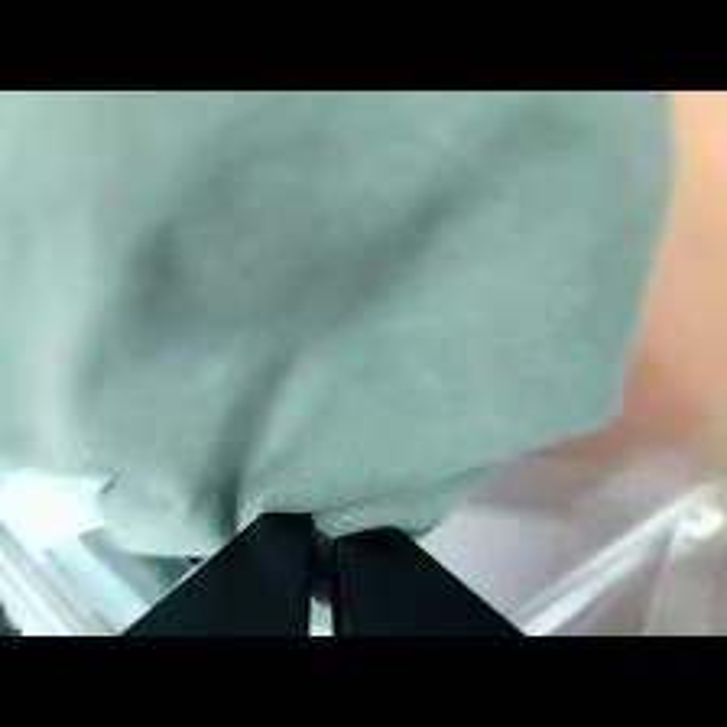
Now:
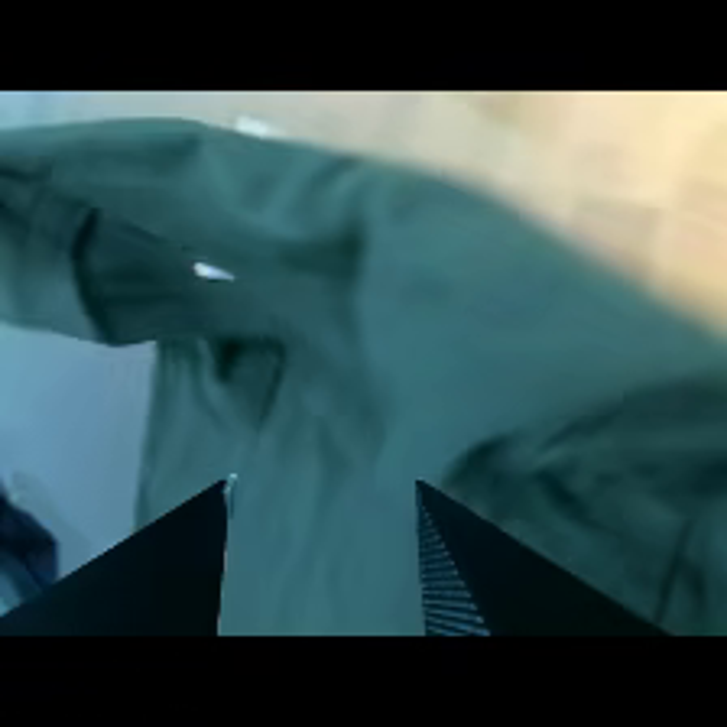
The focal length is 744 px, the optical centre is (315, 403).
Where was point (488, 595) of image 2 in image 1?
on the gripper
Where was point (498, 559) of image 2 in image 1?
on the gripper
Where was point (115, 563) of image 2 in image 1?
on the gripper
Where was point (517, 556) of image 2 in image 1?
on the gripper
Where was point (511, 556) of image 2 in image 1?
on the gripper
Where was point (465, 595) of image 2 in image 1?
on the gripper
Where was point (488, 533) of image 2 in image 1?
on the gripper
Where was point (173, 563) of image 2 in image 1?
on the gripper
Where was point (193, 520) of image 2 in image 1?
on the gripper
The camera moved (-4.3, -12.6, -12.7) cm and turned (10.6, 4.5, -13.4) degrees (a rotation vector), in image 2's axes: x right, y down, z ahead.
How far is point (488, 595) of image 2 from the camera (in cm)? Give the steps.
In image 1: it moves with the camera, so can't triangulate
Estimated depth ≈ 14.1 cm
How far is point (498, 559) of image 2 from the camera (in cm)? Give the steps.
In image 1: it moves with the camera, so can't triangulate
Estimated depth ≈ 14.9 cm
